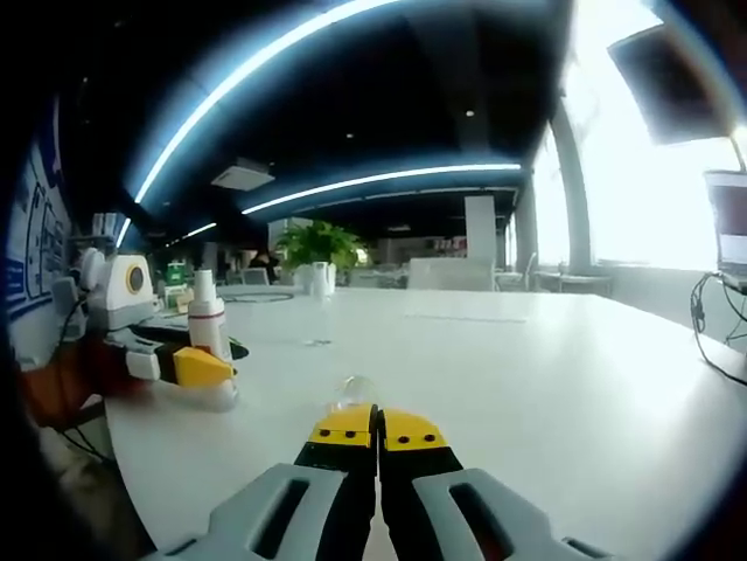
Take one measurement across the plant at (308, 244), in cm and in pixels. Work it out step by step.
Actual size ~ 35.1 cm
Endpoints: (278, 244), (361, 246)
Apparent size = sqrt((361 - 278)**2 + (246 - 244)**2) = 83 px
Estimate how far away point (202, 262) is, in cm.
428.0
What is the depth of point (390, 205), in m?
5.06
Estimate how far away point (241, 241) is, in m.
4.63
